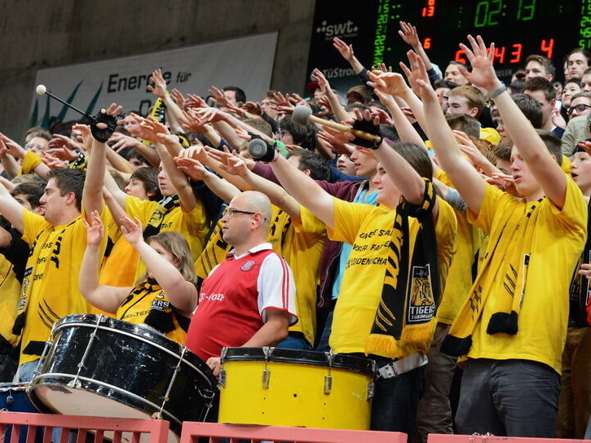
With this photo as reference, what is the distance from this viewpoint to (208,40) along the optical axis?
2608 centimetres

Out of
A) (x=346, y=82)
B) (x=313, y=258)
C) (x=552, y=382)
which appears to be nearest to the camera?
(x=552, y=382)

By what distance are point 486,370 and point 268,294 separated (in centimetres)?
161

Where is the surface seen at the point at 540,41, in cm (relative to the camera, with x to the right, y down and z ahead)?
(222, -164, 1833)

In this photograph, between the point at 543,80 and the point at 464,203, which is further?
the point at 543,80

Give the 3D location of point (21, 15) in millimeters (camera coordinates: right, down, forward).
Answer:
(-4220, -3172, 30917)

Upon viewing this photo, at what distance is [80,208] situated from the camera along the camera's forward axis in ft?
39.3

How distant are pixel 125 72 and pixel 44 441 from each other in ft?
62.2

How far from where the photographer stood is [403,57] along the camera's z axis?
19.9m

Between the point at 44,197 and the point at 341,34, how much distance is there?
977cm

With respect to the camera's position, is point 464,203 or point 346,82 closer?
point 464,203

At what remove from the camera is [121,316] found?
403 inches

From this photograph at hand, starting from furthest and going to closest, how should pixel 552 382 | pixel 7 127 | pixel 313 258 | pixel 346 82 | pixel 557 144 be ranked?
pixel 7 127 > pixel 346 82 > pixel 313 258 > pixel 557 144 > pixel 552 382

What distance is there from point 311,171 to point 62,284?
154cm

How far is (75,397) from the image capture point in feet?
26.7

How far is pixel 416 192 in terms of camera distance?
327 inches

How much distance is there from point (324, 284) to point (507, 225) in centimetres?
242

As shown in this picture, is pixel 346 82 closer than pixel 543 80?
No

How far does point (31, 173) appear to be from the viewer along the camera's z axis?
15413 millimetres

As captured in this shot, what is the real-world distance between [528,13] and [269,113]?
9.70 feet

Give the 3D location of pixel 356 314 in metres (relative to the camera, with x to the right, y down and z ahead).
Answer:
(0.26, 0.40, 8.73)

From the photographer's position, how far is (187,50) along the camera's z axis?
2582 centimetres

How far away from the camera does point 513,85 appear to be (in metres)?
16.1
